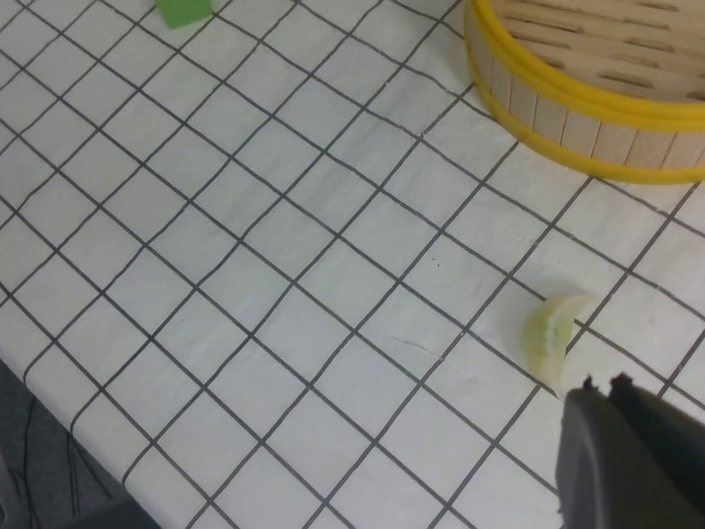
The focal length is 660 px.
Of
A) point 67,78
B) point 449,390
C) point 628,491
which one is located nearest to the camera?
point 628,491

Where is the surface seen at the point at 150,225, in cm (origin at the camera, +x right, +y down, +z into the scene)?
(-13.1, -2.6, 43.4)

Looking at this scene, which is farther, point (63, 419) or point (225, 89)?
point (225, 89)

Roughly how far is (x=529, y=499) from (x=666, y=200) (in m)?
0.183

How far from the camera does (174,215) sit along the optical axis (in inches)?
17.06

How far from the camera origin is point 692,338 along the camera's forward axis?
346 millimetres

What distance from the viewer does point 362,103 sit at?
1.442 ft

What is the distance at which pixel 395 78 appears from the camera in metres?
0.441

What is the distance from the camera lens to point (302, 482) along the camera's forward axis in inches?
13.77

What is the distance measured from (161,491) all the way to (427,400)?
0.154 m

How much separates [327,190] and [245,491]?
0.185 m

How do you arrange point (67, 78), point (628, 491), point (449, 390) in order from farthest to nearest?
point (67, 78) > point (449, 390) > point (628, 491)

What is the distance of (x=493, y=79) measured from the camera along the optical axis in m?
0.389

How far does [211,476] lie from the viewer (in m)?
0.361

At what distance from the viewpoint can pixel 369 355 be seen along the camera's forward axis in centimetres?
37.2

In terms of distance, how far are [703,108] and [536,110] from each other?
3.22 inches

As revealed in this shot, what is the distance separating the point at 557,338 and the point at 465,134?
5.67 inches

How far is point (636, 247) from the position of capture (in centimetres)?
37.1

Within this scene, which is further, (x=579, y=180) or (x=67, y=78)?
(x=67, y=78)

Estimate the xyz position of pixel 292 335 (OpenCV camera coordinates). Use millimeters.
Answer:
(-35, 41, 385)

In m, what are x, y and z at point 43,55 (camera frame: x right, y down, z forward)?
(-0.238, -0.161, 0.516)

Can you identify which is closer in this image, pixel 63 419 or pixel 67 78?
pixel 63 419

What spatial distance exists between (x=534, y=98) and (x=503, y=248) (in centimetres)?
8.4
